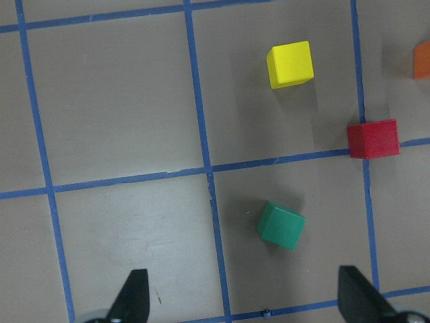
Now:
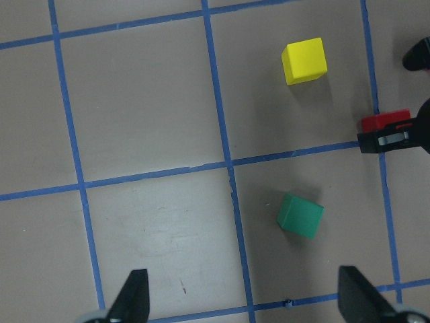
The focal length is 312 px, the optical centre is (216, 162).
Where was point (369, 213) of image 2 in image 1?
[351, 223]
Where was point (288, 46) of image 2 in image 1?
[274, 48]
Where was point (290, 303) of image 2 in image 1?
[268, 313]
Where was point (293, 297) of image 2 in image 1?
[271, 307]
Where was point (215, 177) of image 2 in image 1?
[193, 184]
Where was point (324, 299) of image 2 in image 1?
[303, 309]
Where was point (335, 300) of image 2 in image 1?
[314, 310]
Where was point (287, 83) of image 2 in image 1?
[272, 86]
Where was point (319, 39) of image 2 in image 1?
[306, 42]
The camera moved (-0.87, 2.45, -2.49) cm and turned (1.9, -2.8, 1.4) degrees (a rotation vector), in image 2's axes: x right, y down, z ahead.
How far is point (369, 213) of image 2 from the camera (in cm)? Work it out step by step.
In image 1: (351, 223)
Lens distortion: small
Without the rotation = (351, 223) rotated by (-1.9, 2.8, -1.4) degrees = (372, 232)
Parallax in y = 232 - 213 = 19 px
Pixels from centre = 232 - 162 = 70 px
Depth = (focal length * move down - pixels from centre * move ahead) / parallax = (312 * 2.45 - 70 * (-2.49)) / 19 = (764.4 - (-174.3)) / 19 = 938.7 / 19 = 49.4 cm
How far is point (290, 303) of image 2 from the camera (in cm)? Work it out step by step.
In image 1: (268, 313)
Lens distortion: small
Without the rotation = (268, 313) rotated by (-1.9, 2.8, -1.4) degrees = (289, 326)
Parallax in y = 326 - 303 = 23 px
Pixels from centre = 326 - 162 = 164 px
Depth = (focal length * move down - pixels from centre * move ahead) / parallax = (312 * 2.45 - 164 * (-2.49)) / 23 = (764.4 - (-408.36)) / 23 = 1172.76 / 23 = 51.0 cm
